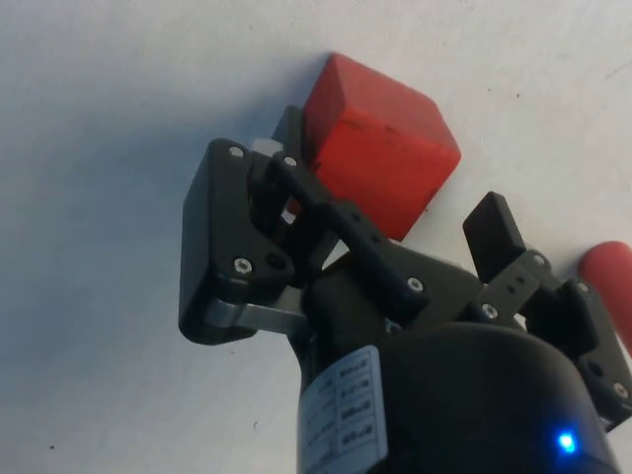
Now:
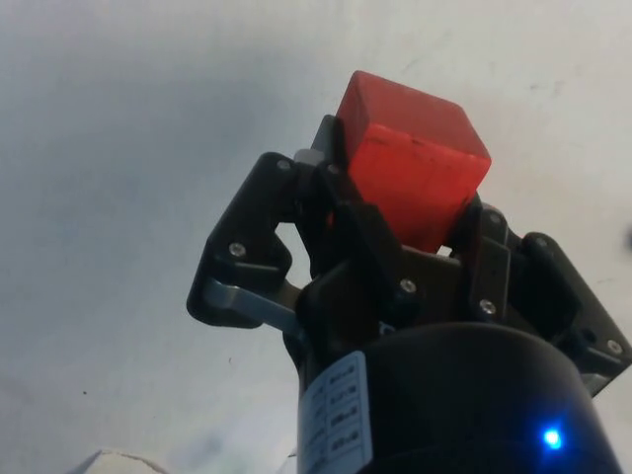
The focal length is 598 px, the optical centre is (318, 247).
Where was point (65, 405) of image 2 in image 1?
[22, 459]
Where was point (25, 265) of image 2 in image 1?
[2, 276]
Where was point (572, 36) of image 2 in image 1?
out of view
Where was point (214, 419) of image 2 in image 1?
out of view
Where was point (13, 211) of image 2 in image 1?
out of view
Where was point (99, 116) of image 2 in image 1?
[161, 75]
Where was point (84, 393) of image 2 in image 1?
[51, 448]
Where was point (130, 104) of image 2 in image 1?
[213, 64]
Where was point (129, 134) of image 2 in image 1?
[200, 110]
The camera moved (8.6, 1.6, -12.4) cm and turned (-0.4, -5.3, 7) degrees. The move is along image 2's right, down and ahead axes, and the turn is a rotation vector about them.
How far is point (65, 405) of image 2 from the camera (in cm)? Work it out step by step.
Same point in image 1: (22, 459)
Lens distortion: small
With the camera's turn undone = (22, 459) rotated by (0.4, 5.3, -7) degrees = (115, 476)
Shift in y = 476 − 405 = 71 px
Pixels from centre = 476 − 247 = 229 px
Depth = (focal length × move down − pixels from centre × move ahead) / shift = (598 × 1.6 − 229 × (-12.4)) / 71 = (956.8 − (-2839.6)) / 71 = 3796.4 / 71 = 53.5 cm
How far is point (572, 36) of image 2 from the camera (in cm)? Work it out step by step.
Same point in image 1: out of view, so can't triangulate
Estimated depth ≈ 36.7 cm
